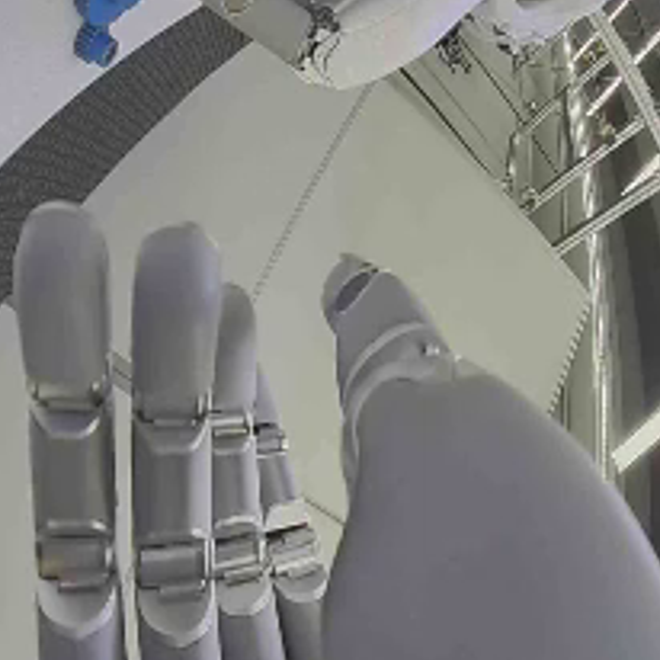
How far from the camera would you say the surface at (405, 254) is?
99.6 centimetres
am i right that the surface at (501, 305) is further from camera than the surface at (648, 328)
True or false?
False
What's the camera's distance to the surface at (366, 177)?
100.1 centimetres
Compute the norm of the vector from the surface at (405, 254) to the surface at (427, 177).
16.5 centimetres
Verify: the surface at (635, 161) has smaller depth from the camera than the surface at (421, 158). True or false?
False
Estimate the camera's range to the surface at (427, 177).
101.0 centimetres
Not the pixel distance, the real one: how far is the surface at (635, 161) from the surface at (421, 158)?
201.2 centimetres
